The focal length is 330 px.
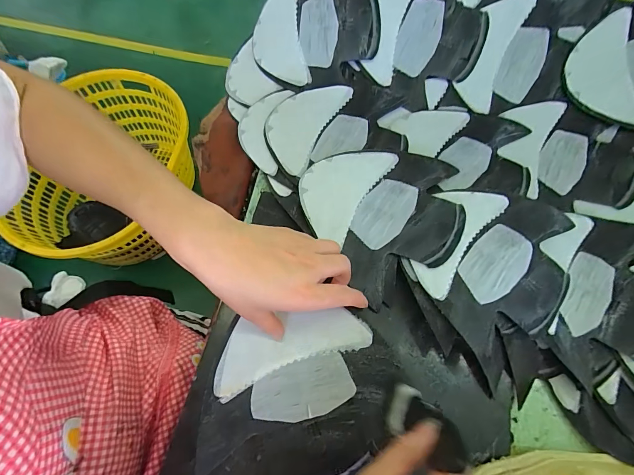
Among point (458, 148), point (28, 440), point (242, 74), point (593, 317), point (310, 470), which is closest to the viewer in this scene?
point (28, 440)

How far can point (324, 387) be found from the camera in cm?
30.2

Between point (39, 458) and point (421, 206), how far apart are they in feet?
1.213

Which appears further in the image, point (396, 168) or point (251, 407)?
point (396, 168)

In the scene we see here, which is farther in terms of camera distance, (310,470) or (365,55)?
(365,55)

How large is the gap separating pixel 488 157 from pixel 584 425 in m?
0.303

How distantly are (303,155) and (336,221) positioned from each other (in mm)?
105

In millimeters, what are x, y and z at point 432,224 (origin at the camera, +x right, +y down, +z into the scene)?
(124, -14, 350)

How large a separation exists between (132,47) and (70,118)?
1.661 metres

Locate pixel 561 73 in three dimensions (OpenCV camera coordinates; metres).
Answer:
(0.324, -0.218, 0.432)

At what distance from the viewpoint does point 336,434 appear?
0.289 meters

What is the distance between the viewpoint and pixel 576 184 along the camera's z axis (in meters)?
0.401

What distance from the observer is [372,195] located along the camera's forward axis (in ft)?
1.216

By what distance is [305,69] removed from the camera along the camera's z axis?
44.5 cm

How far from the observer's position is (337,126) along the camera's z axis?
0.422 meters

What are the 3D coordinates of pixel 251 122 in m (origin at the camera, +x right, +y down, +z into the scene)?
(-0.087, -0.154, 0.437)

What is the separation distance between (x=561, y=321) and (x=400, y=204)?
20.1cm

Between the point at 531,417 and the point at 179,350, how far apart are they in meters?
0.384

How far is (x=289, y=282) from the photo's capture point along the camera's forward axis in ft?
0.806

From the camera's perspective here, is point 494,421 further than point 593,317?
No

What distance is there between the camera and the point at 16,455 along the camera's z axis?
181 millimetres

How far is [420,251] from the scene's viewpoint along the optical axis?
33.2 cm

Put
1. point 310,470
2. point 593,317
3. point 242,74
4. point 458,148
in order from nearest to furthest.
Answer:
point 310,470, point 593,317, point 458,148, point 242,74
